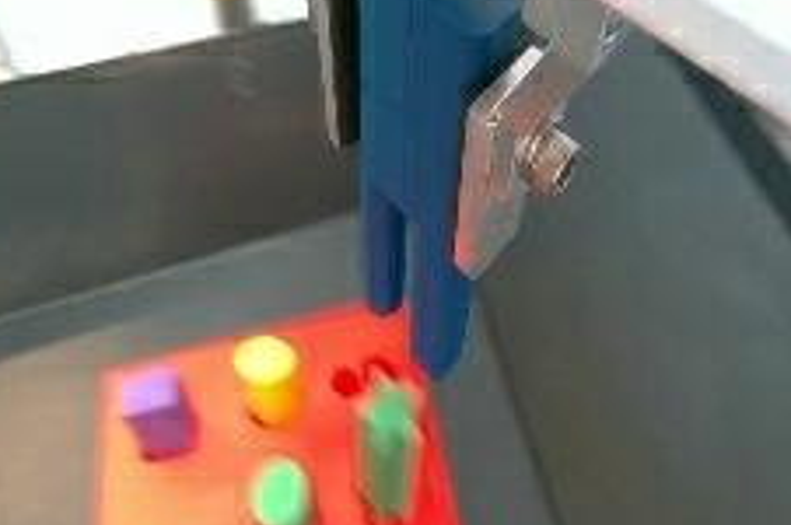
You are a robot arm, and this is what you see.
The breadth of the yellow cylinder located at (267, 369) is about 34 mm.
